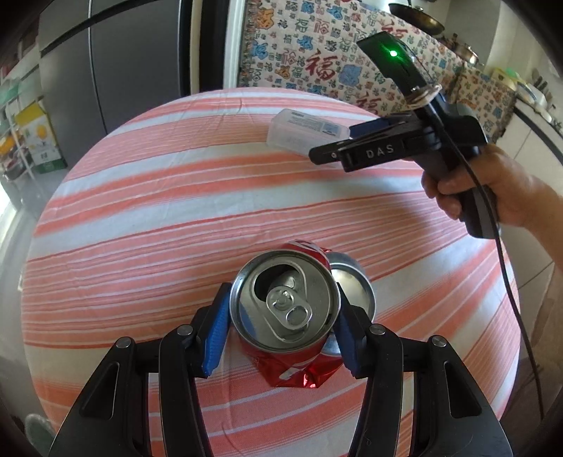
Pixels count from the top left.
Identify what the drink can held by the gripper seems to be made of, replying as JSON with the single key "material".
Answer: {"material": "metal"}
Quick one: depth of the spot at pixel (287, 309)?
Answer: 9.0 centimetres
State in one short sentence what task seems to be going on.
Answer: A gripper seems to be picking up or moving a drink can at a table.
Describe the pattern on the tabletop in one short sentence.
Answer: The tabletop has reddish and pale stripes.
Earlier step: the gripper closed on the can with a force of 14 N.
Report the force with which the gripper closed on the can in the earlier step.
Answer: 14 N
